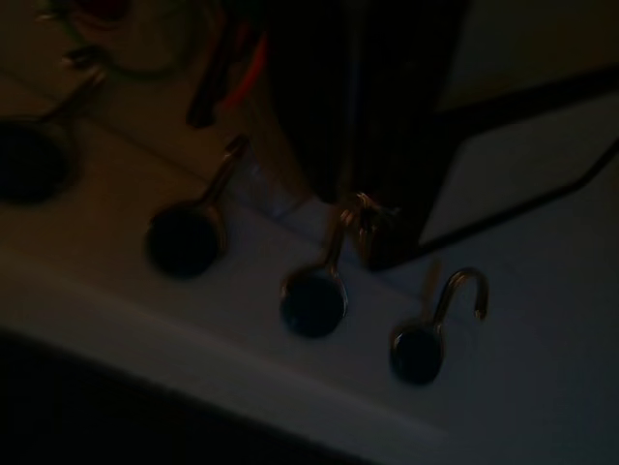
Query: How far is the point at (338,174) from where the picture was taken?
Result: About 9 cm.
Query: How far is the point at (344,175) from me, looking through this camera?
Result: About 9 cm.
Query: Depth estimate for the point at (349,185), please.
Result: About 9 cm.
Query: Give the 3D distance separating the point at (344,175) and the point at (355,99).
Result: About 2 cm.
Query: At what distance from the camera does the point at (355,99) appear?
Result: About 8 cm.
